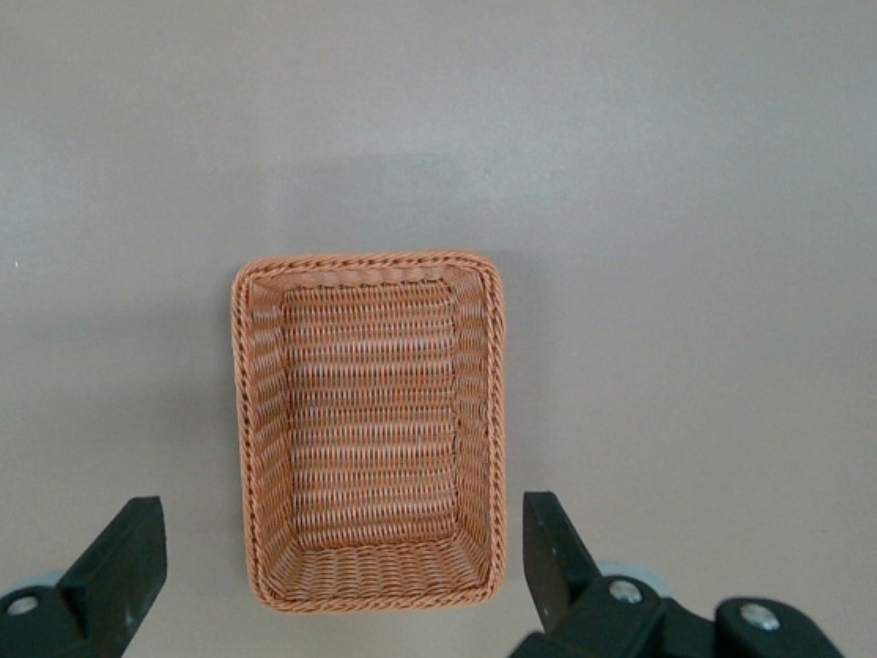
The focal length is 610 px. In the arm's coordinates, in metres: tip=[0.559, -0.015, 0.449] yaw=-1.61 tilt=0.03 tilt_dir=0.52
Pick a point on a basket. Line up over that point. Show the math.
Basket: at (369, 354)
Where the gripper would land: (378, 305)
Error right in the picture ≈ -0.010 m
Error up in the picture ≈ -0.049 m
Picture right, in the arm's axes = (cos(yaw), sin(yaw)) = (cos(-1.61), sin(-1.61)) = (-0.039, -0.999)
Picture up, in the arm's axes = (-sin(yaw), cos(yaw)) = (0.999, -0.039)
Move = error right × picture right + error up × picture up = -0.010 × (-0.039, -0.999) + (-0.049) × (0.999, -0.039) = (-0.049, 0.012) m
New position = tip + move = (0.559, -0.015) + (-0.049, 0.012) = (0.510, -0.003) m
Distance to move = √((-0.049)² + 0.012²) = 0.050 m
Lined up before the move (within 0.02 m)? 0.050 ≥ 0.02, so no
